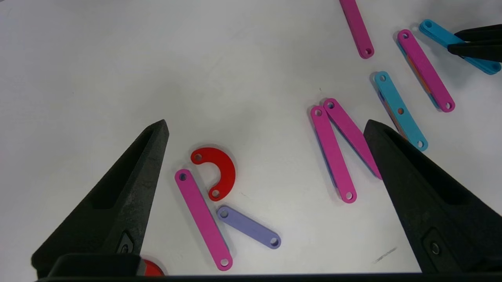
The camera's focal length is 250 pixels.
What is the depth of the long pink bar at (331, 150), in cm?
31.9
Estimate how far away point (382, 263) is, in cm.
32.3
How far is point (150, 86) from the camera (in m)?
0.325
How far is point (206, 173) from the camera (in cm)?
31.8
